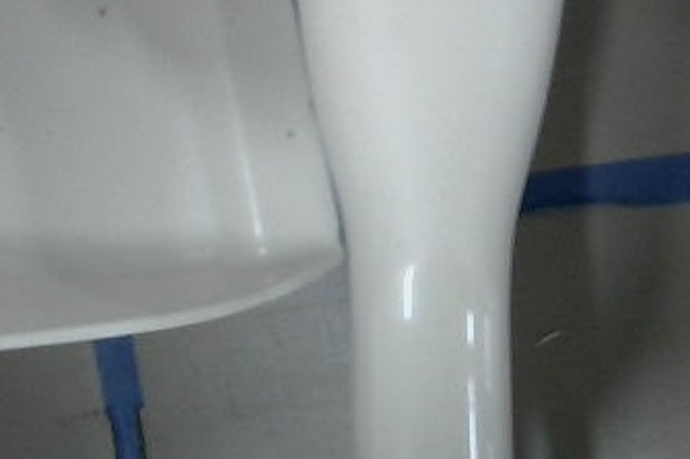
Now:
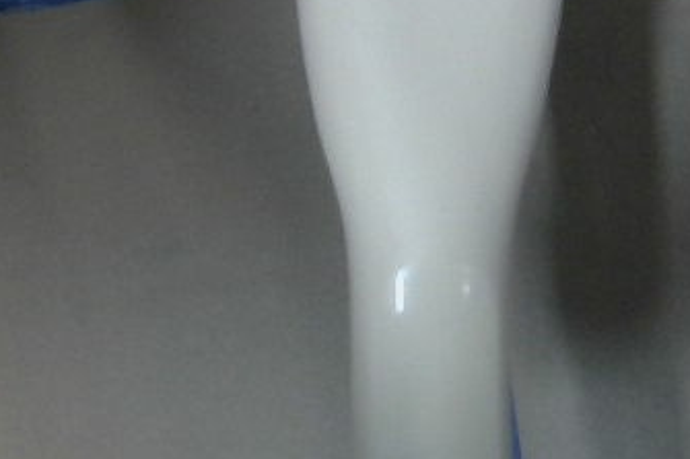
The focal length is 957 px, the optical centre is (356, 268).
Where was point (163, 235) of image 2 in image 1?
out of view
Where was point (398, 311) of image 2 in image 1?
moved
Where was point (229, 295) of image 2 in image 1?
out of view
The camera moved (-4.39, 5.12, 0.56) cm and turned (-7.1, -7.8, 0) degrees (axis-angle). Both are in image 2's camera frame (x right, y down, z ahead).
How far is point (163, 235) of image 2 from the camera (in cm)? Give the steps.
Same point in image 1: out of view, so can't triangulate
Depth by eye ~ 26.1 cm
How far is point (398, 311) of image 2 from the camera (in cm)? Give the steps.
Same point in image 1: it moved, so can't triangulate
Depth by eye ~ 13.6 cm
